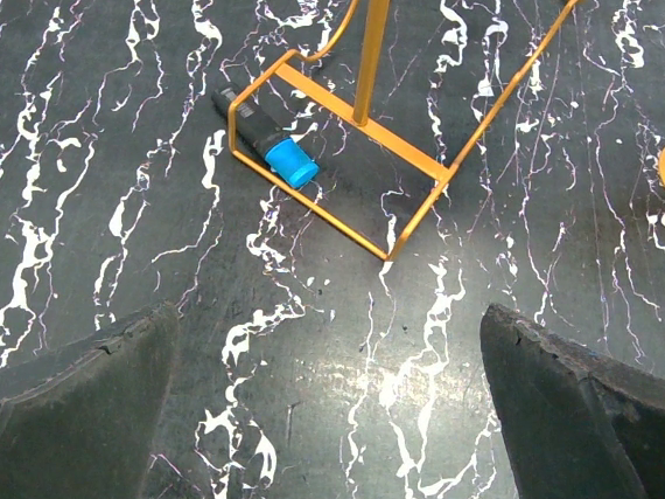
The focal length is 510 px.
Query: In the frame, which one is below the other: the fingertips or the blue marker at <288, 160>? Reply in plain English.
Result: The fingertips appear below the blue marker at <288, 160> in the frame.
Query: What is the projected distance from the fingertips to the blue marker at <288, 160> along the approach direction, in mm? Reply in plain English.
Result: In the gripper's forward direction, the gap from the tips to the blue marker at <288, 160> measures 209 mm.
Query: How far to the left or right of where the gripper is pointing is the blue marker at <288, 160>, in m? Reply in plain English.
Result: For the fingers to line up with the blue marker at <288, 160>, the hand should shift 0.033 m to the left.
